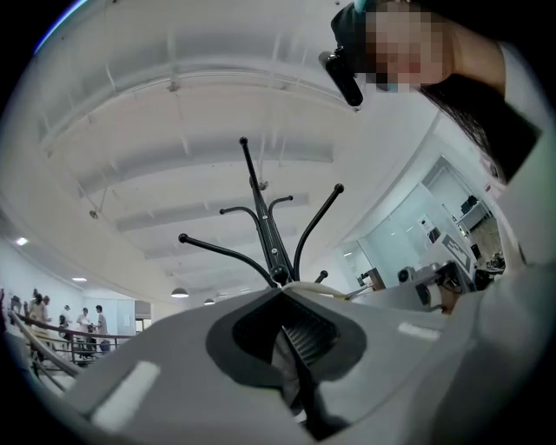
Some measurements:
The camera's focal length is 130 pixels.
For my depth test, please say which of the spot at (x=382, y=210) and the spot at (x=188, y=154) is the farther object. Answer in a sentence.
Looking at the spot at (x=382, y=210) and the spot at (x=188, y=154), the one further back is the spot at (x=382, y=210).
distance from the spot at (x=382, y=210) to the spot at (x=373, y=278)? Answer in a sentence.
The distance separating the spot at (x=382, y=210) and the spot at (x=373, y=278) is roughly 1.99 metres.
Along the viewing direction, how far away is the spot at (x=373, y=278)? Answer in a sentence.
Relative to the camera, the spot at (x=373, y=278) sits at a depth of 2.18 metres.
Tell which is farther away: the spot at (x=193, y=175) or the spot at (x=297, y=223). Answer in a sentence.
Between the spot at (x=193, y=175) and the spot at (x=297, y=223), the more distant from the lens is the spot at (x=297, y=223).
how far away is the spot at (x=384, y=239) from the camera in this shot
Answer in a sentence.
The camera's distance to the spot at (x=384, y=239) comes out to 3.56 metres.
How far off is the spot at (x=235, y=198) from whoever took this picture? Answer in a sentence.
The spot at (x=235, y=198) lies at roughly 2.84 metres from the camera.
